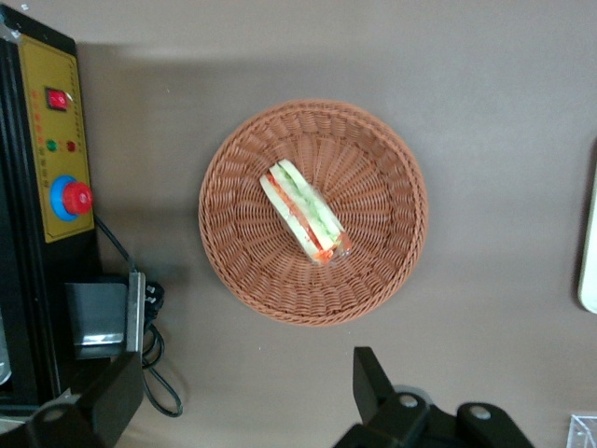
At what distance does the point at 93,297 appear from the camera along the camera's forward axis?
48.8 cm

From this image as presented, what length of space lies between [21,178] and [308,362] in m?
0.447

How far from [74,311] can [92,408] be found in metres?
0.450

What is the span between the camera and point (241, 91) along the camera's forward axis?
0.491m

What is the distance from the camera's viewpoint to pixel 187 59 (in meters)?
0.487

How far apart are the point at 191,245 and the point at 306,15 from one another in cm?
35.4

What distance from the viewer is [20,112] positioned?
1.281ft

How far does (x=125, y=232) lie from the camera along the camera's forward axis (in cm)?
53.6

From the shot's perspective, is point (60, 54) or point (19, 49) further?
point (60, 54)

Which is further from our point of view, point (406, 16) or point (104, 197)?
point (104, 197)

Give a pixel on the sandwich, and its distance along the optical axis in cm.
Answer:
(306, 211), 41.9 cm

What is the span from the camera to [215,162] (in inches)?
17.97

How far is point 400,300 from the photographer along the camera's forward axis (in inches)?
21.15

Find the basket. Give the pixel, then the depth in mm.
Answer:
[392, 253], 491 mm

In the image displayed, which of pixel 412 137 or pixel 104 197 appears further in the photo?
pixel 104 197

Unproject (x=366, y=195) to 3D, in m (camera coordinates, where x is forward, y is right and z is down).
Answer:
(0.494, 0.089, -0.045)

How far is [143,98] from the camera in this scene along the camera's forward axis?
0.499 metres

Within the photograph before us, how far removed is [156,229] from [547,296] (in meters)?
0.583

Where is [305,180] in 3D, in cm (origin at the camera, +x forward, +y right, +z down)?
(45.1, 0.5, -6.0)
